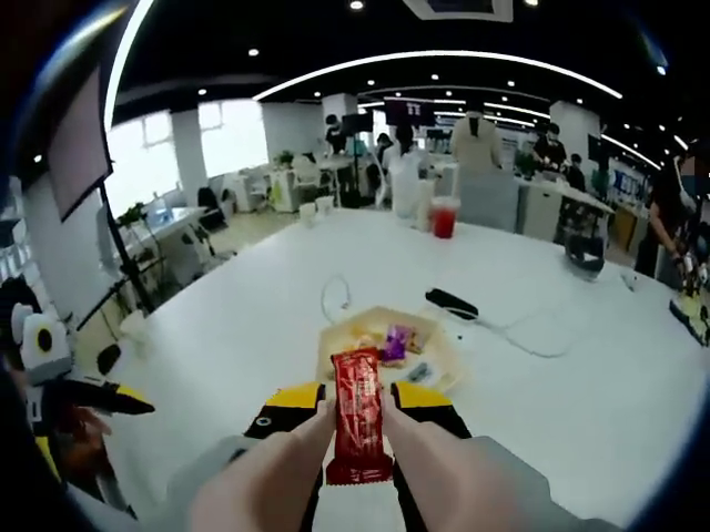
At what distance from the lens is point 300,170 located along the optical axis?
315.7 cm

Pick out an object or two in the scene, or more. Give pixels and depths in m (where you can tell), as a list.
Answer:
- white cable (330, 295)
- red drink cup (444, 217): 0.685 m
- red snack bar (357, 427): 0.103 m
- pale tray (333, 339): 0.375 m
- white table (577, 377)

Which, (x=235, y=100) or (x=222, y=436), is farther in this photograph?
(x=235, y=100)

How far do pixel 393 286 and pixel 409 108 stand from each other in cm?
260.1

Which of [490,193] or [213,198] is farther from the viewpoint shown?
[213,198]

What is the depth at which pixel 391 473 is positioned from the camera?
0.09 metres

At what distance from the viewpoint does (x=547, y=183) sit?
2045mm

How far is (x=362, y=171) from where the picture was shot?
3894 mm

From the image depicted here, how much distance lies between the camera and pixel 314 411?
0.08 meters

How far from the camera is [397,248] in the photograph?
0.68 metres

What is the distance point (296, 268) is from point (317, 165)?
2.93m

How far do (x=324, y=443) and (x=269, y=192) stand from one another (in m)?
4.42

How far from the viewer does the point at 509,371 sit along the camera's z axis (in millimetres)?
296

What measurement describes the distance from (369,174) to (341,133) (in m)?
0.91

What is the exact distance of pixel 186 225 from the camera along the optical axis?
1.67 meters

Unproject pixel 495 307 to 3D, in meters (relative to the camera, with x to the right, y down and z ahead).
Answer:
(0.283, 0.067, 0.428)

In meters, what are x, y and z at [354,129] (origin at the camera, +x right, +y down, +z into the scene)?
(-0.074, -2.354, 3.262)
